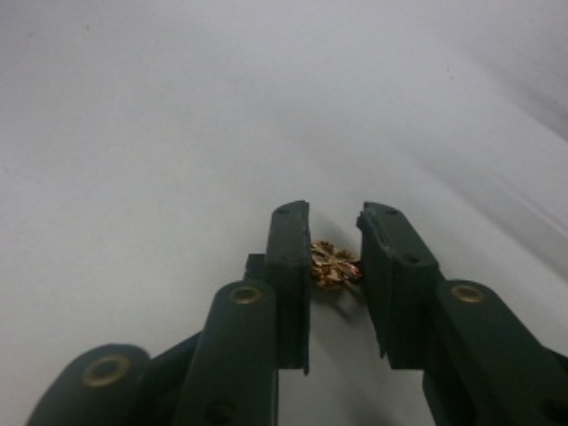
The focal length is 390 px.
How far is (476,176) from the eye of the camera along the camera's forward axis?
121mm

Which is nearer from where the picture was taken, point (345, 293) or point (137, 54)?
point (345, 293)

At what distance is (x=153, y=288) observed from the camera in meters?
0.11

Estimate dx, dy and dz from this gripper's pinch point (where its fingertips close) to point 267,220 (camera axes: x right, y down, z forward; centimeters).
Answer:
(-1.9, -0.4, 0.8)

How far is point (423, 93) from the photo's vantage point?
134 mm

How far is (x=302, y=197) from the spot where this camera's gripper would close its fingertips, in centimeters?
1.7

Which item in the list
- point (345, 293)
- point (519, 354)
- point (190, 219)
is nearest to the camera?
point (519, 354)

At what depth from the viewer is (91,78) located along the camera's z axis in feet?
0.48

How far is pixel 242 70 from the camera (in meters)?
0.14

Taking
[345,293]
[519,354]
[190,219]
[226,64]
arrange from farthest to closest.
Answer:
[226,64] > [190,219] > [345,293] > [519,354]

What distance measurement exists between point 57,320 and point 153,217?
0.128 feet

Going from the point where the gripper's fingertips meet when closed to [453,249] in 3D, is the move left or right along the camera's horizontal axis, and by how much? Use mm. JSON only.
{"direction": "right", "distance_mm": 37}

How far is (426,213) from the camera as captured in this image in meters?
0.12

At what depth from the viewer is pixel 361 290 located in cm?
9.9

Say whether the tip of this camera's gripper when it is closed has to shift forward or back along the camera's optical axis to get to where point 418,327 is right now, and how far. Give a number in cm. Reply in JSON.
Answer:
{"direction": "back", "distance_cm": 4.3}

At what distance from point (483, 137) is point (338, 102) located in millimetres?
51

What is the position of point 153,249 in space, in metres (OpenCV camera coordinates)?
(-0.039, 0.011, 0.119)

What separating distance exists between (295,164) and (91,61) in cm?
9.0

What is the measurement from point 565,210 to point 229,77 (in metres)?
0.12

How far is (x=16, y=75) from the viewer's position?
148 mm

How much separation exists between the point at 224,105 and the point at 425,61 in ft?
0.25

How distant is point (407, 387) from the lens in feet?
0.33

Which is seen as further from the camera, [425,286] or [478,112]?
[478,112]

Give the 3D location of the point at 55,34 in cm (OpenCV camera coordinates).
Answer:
(-9.0, -7.0, 15.5)

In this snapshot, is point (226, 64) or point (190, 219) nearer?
point (190, 219)

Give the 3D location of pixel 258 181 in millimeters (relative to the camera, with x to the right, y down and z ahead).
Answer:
(-8, -10, 125)

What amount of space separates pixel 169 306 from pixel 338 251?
0.05 metres
